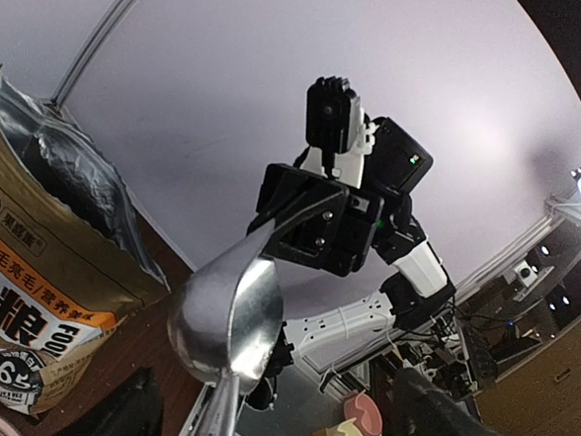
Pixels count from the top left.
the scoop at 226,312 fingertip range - 3 centimetres
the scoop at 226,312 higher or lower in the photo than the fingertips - higher
